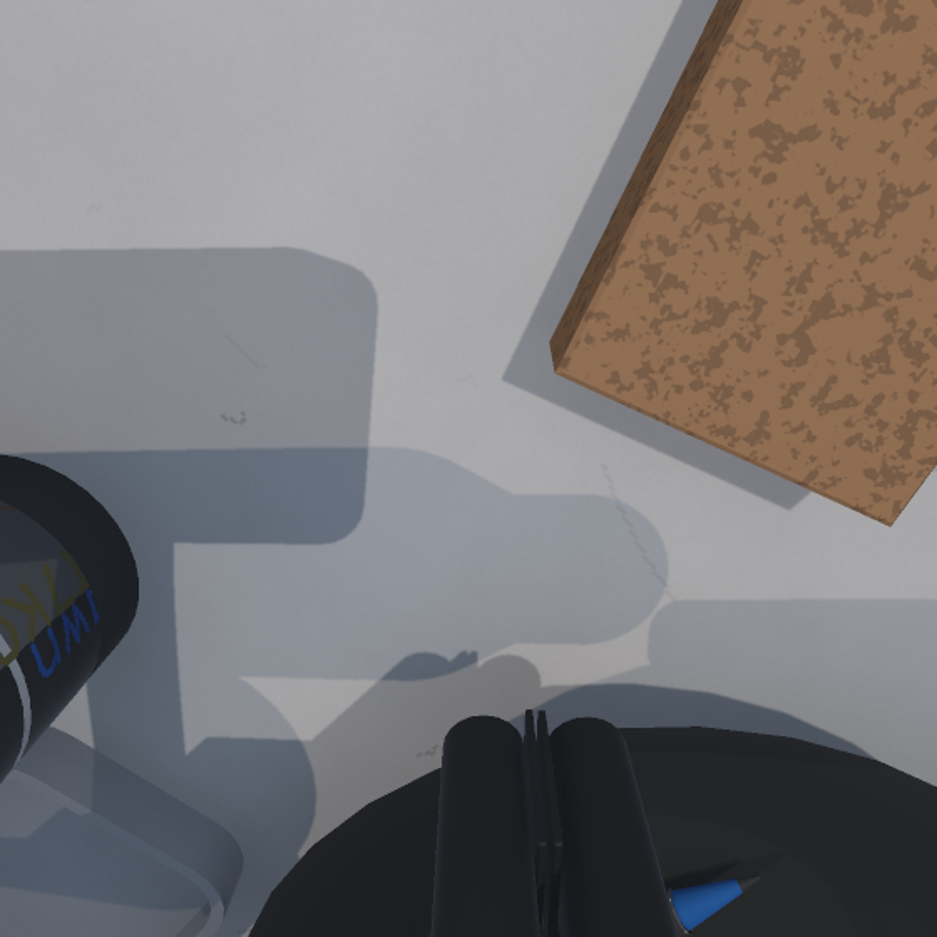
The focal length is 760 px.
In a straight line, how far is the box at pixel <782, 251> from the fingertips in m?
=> Approx. 0.082m.
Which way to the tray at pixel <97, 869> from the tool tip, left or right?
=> Left.
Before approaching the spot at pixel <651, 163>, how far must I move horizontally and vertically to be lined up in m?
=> 0.015m to the right and 0.086m up.
